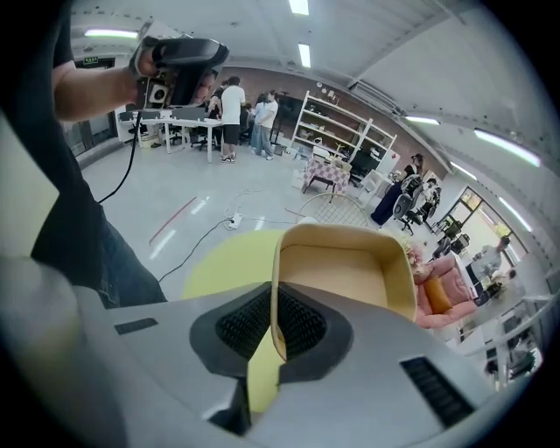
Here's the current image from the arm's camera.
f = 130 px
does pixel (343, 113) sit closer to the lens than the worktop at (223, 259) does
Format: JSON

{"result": false}

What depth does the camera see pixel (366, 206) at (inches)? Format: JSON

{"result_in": 106.1}

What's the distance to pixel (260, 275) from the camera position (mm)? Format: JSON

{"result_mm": 399}

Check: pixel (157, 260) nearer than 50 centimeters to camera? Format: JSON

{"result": false}

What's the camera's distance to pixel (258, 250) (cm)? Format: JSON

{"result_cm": 46.8}

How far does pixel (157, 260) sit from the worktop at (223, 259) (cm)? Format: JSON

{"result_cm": 109.0}

